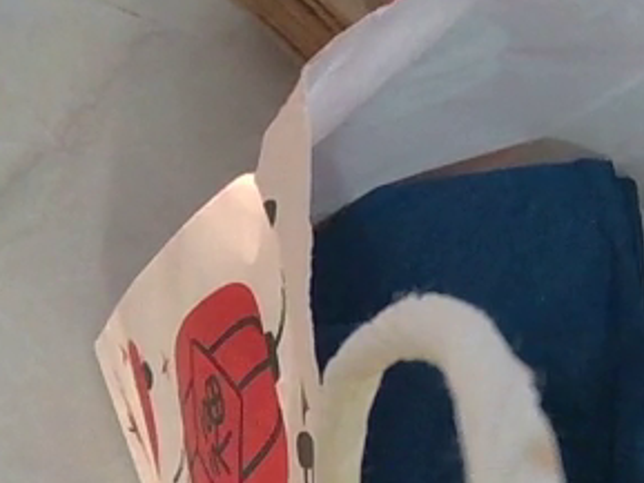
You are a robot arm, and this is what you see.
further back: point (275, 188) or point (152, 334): point (152, 334)
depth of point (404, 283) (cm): 21
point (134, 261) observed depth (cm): 35
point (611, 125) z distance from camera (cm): 20
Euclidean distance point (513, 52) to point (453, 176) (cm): 5
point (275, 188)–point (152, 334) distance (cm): 7
